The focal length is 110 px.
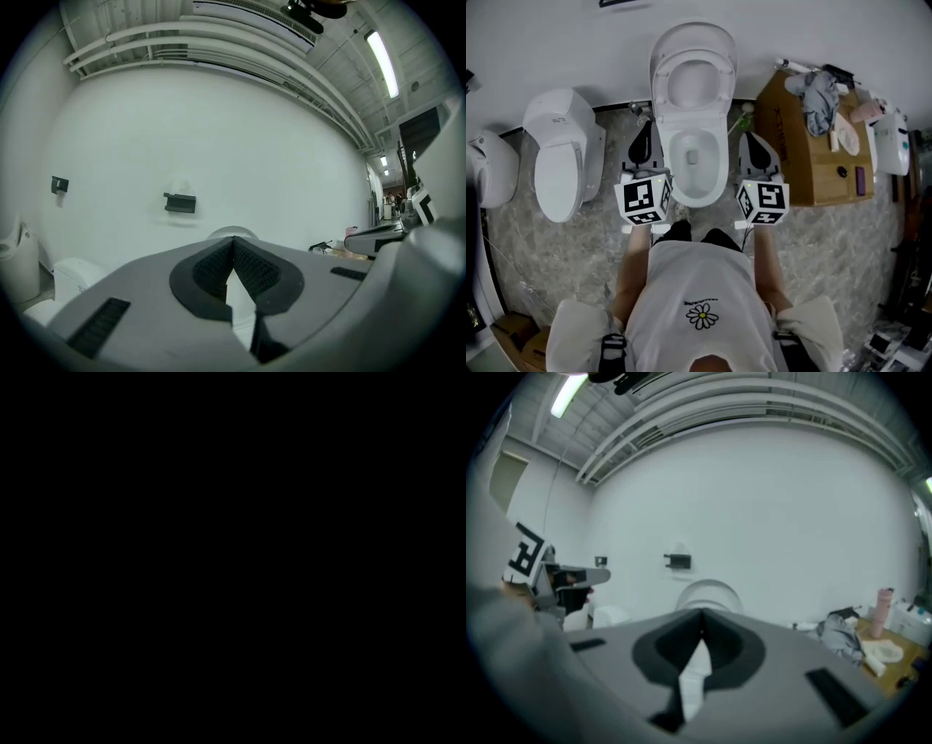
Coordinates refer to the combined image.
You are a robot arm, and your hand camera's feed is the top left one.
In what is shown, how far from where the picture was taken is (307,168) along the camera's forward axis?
95.8cm

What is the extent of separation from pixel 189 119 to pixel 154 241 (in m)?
0.863

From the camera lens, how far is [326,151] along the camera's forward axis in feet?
3.798

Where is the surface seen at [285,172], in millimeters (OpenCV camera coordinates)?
(442, -101, 863)

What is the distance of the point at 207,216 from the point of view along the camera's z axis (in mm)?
641

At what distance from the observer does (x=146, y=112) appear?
64.2 centimetres

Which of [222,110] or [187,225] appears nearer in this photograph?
[187,225]

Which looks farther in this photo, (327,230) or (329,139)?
(329,139)

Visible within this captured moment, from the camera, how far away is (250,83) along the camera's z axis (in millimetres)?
1020

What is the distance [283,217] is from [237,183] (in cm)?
44.4

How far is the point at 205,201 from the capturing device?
65.5cm

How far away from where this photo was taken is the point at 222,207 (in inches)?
26.51

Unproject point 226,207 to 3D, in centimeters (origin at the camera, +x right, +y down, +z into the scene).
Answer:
(-3.4, 14.9, 68.1)

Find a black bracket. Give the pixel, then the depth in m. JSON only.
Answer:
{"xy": [180, 203], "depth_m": 0.600}

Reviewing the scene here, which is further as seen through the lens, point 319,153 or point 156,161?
point 319,153

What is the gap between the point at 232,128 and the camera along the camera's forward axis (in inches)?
31.82

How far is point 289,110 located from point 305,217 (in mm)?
1223

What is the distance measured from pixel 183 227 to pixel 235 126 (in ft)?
2.688
